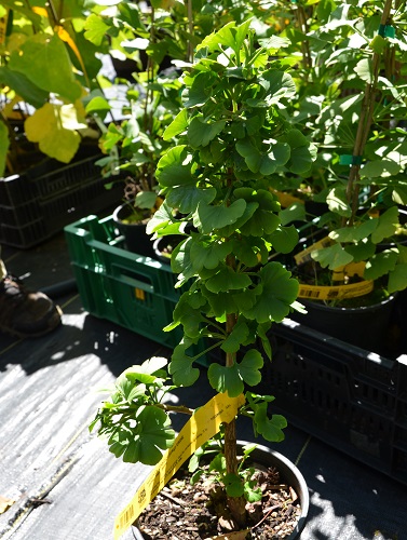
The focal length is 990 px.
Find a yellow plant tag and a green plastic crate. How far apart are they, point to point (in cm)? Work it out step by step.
Yellow plant tag: at (335, 291), depth ≈ 200.4 cm
Green plastic crate: at (121, 281), depth ≈ 232.5 cm
Gap across the image ≈ 46.2 cm
Depth gap = 232.5 - 200.4 = 32.1 cm
Straight-line distance = √(gap across the image² + depth gap²) = √(46.2² + 32.1²) = 56.3 cm
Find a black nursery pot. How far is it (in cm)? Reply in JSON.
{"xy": [350, 322], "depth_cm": 197.0}
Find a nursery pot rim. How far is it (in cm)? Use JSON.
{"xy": [342, 309], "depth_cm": 194.6}
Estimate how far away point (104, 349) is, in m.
2.38
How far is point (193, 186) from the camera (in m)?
1.49
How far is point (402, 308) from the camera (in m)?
2.17
